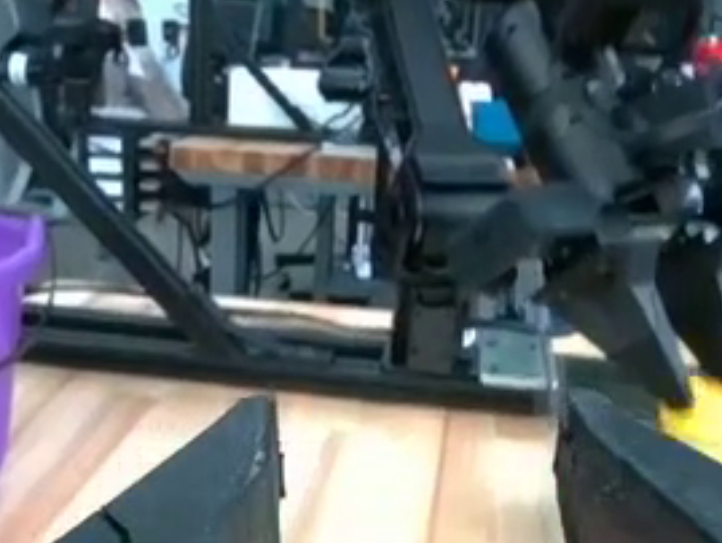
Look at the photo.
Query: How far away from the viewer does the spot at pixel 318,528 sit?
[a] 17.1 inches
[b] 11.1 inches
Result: [a]
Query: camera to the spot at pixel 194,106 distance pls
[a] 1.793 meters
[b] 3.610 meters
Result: [a]
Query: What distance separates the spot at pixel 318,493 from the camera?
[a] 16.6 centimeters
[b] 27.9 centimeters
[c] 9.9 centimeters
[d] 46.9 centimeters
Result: [d]
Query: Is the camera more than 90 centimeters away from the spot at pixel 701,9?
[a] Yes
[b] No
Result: [b]
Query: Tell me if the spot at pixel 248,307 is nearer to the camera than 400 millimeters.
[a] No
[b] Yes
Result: [a]
